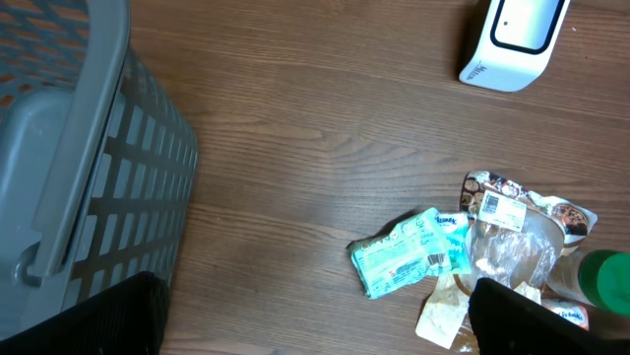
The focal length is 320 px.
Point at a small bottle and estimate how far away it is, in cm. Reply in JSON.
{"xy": [589, 276], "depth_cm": 35.1}
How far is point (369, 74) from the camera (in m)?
0.437
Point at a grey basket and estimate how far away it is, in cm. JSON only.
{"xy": [62, 226], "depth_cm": 14.2}
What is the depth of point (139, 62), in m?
0.213
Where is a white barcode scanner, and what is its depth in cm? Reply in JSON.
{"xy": [515, 40], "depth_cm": 37.7}
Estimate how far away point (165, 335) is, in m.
0.396
